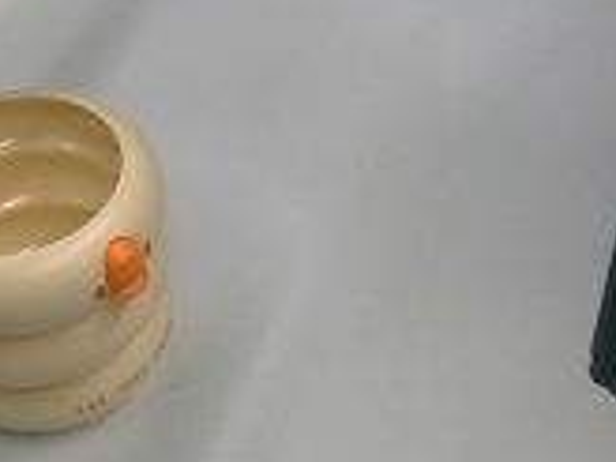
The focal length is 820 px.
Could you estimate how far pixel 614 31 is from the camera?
50.4cm

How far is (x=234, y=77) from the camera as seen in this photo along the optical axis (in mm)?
460

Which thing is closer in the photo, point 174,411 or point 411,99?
point 174,411

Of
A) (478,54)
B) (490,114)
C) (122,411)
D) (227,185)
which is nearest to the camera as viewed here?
(122,411)

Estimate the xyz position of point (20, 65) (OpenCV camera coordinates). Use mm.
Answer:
(-168, -97, 454)

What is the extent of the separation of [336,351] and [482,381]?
57 millimetres

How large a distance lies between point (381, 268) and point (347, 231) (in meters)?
0.025

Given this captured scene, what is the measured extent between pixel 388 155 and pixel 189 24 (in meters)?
0.154

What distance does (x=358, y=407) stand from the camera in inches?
13.19

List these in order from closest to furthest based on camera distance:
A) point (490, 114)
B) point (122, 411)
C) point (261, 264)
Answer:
1. point (122, 411)
2. point (261, 264)
3. point (490, 114)

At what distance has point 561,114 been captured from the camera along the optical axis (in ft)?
1.496

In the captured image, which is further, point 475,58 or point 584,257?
point 475,58

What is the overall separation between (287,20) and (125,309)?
27.3cm

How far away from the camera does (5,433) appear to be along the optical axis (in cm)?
30.9

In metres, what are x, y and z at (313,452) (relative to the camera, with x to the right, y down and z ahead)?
(0.000, 0.083, 0.320)

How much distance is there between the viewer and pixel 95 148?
0.971 feet

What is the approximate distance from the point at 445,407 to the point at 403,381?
18mm

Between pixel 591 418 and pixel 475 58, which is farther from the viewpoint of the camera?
pixel 475 58

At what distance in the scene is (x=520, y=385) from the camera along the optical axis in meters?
0.350

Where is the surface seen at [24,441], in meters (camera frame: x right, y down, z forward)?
(-0.109, 0.082, 0.308)

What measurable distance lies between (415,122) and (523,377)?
0.493 ft

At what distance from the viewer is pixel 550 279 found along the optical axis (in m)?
0.386

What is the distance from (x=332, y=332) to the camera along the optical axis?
35.6 cm
